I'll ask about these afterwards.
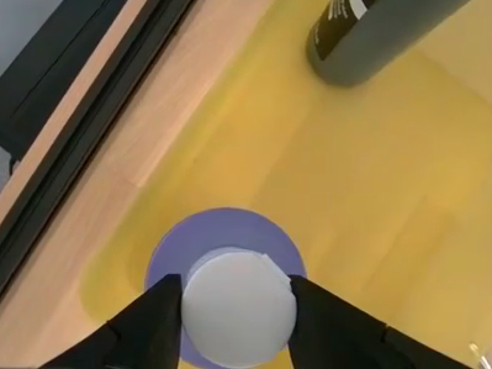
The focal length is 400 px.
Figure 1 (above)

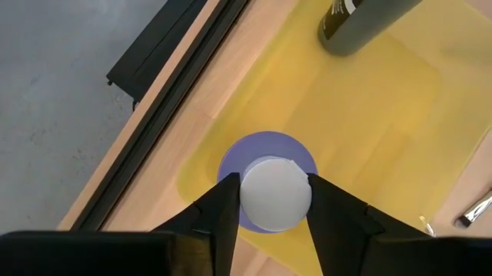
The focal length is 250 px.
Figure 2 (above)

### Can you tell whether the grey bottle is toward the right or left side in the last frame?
right

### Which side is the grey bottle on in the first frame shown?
right

